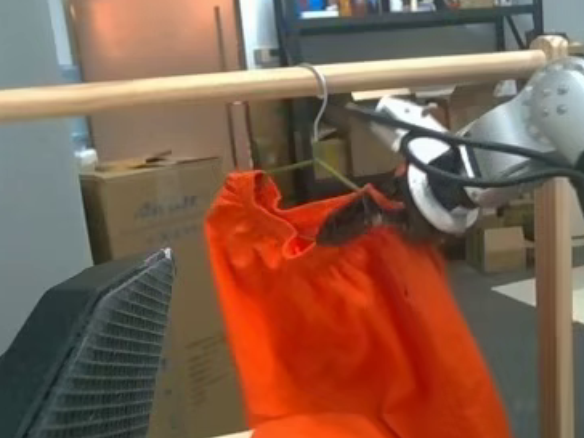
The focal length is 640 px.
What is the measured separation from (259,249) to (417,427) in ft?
0.655

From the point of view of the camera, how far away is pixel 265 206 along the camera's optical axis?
527 mm

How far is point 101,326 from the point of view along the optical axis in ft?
0.252

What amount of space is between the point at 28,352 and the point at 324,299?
47.0 centimetres

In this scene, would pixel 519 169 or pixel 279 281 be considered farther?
pixel 279 281

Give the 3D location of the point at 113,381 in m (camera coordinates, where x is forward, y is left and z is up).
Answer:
(0.079, 0.022, -0.020)

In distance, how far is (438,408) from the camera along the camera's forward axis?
0.510m

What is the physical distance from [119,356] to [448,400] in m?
0.465

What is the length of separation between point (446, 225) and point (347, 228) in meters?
0.087

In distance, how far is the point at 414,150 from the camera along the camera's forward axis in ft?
1.387

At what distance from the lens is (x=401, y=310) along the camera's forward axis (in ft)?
1.678

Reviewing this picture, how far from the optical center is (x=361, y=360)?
539 mm

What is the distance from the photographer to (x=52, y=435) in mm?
65

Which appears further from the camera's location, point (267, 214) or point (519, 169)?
point (267, 214)

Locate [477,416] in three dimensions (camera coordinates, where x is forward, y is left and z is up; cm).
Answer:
(49.6, -14.8, -15.8)

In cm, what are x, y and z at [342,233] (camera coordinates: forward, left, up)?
(48.9, -4.0, -1.1)

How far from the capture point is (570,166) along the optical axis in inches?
14.20

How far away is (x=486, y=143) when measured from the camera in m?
0.384

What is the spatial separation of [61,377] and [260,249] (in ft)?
1.515

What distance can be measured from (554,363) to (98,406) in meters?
0.653
